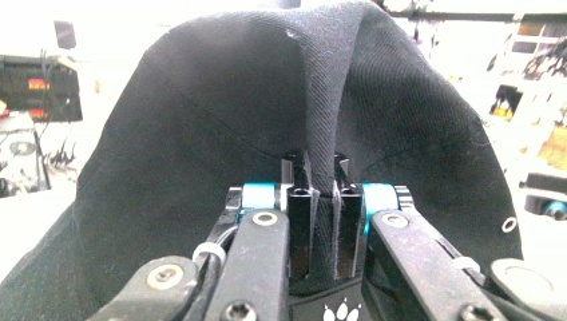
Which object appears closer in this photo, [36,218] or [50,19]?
[36,218]

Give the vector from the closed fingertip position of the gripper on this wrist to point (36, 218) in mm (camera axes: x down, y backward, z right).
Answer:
(55, -197, -276)

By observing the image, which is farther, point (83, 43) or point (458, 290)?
point (83, 43)

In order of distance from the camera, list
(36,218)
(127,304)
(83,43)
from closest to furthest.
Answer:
(127,304) < (36,218) < (83,43)

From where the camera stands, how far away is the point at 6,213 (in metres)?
0.313

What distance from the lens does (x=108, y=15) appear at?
1.410 meters

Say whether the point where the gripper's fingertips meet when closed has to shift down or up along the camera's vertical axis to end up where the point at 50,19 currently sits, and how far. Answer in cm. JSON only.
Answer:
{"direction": "up", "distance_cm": 63.3}

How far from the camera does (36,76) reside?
2.086 m

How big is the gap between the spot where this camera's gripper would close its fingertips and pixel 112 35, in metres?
1.757

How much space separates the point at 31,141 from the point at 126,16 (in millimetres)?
745

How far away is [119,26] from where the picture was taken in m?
1.465

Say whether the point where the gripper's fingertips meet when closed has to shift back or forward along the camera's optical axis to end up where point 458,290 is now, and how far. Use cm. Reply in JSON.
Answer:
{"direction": "back", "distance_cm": 6.2}

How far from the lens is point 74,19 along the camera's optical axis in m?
1.323

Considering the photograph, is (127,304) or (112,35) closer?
(127,304)

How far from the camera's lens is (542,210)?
0.972 ft

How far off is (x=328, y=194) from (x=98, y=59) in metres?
1.552

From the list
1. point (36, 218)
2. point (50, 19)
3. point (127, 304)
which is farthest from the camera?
point (50, 19)

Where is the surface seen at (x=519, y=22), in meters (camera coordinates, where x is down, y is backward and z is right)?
(-0.449, -0.935, 0.765)

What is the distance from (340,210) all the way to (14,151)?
1.673 meters

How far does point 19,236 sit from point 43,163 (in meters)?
1.353

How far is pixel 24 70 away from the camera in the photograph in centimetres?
204.7

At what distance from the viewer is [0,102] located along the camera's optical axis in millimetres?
2027

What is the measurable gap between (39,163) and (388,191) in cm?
168.5

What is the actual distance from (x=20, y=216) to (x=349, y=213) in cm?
38.0

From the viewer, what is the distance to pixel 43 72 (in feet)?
6.856

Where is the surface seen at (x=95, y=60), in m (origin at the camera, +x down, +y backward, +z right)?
(-0.436, -1.261, -0.824)

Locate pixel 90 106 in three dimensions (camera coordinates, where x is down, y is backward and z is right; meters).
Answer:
(-0.292, -1.554, -1.044)
